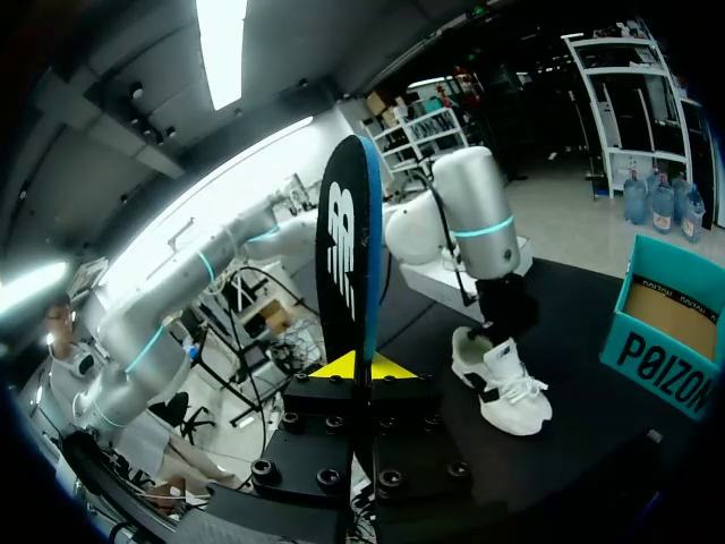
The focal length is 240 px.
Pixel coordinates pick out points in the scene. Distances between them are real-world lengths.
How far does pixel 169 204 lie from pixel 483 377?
17.693 ft

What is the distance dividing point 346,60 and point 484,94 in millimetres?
2762

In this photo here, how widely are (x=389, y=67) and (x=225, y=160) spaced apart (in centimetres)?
361.4

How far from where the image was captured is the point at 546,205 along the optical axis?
2.151 m

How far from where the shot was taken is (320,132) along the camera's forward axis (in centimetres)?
449.7

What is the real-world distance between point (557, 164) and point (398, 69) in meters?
3.366

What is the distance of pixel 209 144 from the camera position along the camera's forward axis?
11.840 ft

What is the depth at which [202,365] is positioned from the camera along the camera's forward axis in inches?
56.85

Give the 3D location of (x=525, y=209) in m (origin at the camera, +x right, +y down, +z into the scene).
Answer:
(1.916, -0.691, 2.342)

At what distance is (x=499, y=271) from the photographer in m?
0.308

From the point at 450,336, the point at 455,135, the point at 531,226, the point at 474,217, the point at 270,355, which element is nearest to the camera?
the point at 474,217

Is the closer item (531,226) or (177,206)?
(531,226)

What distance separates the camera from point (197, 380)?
2712mm

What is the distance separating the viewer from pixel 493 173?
0.942 feet

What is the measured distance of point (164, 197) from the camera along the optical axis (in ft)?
11.267

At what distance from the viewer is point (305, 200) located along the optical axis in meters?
1.636

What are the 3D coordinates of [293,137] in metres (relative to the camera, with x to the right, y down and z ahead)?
(-1.461, -2.679, 4.314)

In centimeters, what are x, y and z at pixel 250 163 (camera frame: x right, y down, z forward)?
(-227.3, -206.7, 411.0)

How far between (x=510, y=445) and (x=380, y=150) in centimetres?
544.0

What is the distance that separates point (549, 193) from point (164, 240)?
6.553 metres

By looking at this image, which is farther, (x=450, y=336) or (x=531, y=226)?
(x=531, y=226)

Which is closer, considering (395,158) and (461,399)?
(461,399)

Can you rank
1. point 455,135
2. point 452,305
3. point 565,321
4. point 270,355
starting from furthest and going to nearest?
point 455,135
point 270,355
point 452,305
point 565,321
